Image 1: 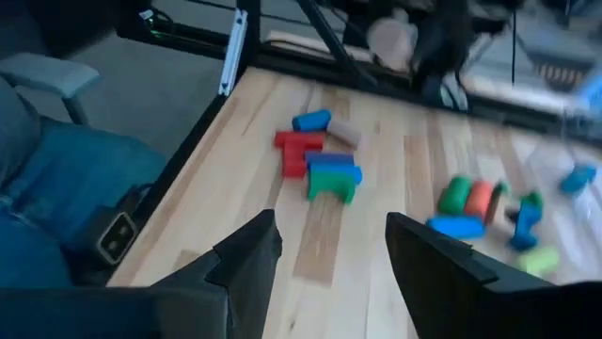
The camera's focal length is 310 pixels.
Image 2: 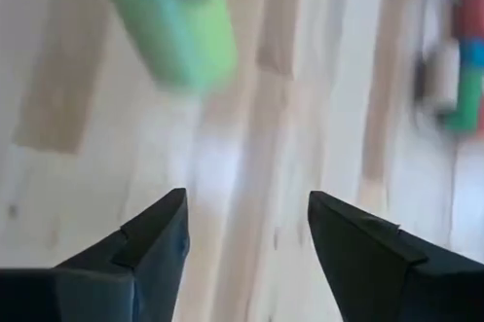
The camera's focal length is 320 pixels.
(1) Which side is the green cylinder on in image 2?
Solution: Right
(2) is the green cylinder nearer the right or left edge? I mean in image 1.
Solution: Right
